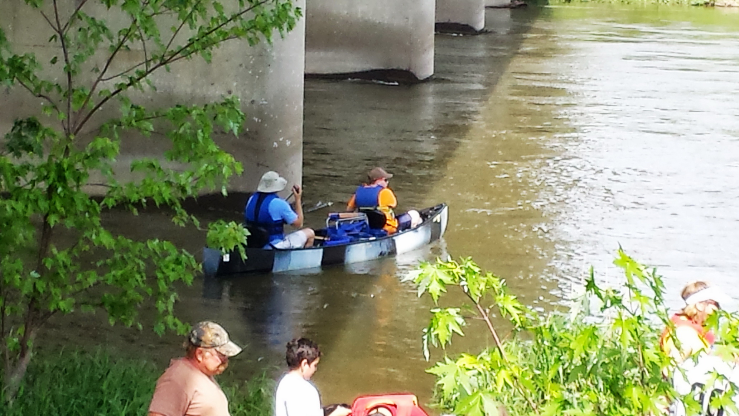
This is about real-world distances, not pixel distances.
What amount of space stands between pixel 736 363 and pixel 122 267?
14.3 ft

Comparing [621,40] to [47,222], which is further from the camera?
[621,40]

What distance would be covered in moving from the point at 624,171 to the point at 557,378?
20.4m

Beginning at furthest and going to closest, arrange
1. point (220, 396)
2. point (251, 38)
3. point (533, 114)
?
1. point (533, 114)
2. point (251, 38)
3. point (220, 396)

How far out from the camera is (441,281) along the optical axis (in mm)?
8258

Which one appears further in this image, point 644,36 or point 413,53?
point 644,36

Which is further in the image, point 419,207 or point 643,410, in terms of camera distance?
point 419,207

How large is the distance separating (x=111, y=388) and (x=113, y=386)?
0.16ft

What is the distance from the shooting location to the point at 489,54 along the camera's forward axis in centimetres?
5784

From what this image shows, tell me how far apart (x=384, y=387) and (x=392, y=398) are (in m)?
3.77

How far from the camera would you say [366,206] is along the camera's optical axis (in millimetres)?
22453

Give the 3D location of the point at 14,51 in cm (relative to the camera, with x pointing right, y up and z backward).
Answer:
(-393, 173, -2359)

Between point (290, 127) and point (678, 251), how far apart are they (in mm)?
4839

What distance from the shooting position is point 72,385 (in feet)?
41.9

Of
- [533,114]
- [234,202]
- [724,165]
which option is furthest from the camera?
[533,114]

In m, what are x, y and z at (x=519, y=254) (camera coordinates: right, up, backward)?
(1.57, -0.49, -22.28)

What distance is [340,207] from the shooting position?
2586 centimetres

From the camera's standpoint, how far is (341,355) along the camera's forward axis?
16.6 metres

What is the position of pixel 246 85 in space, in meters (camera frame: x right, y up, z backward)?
(-1.39, 1.38, -24.16)

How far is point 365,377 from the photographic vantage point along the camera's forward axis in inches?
616

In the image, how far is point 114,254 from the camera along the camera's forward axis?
12.3 meters

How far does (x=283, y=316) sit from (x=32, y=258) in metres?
5.38

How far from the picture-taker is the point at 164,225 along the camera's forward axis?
2334cm
